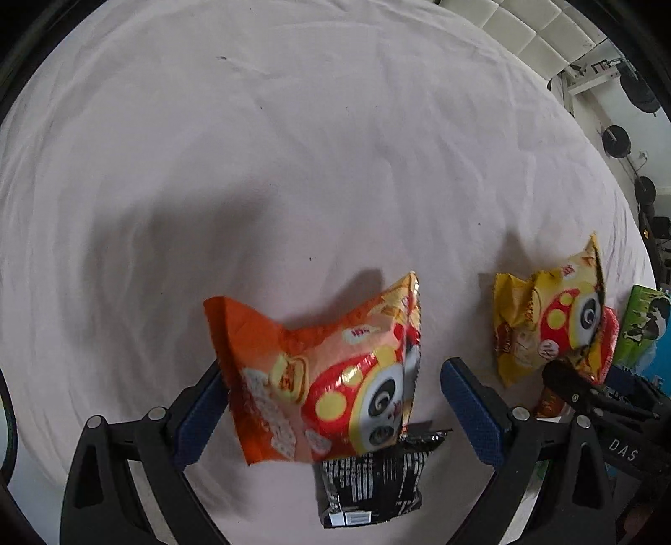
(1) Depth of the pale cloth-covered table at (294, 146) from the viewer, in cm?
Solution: 9.3 centimetres
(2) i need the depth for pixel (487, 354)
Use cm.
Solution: 12.0 centimetres
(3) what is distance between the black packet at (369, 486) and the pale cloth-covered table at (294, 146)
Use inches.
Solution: 6.7 inches
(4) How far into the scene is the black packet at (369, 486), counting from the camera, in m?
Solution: 0.107 metres
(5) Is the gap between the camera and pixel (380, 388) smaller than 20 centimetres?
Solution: Yes
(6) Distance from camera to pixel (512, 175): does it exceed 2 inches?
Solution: Yes
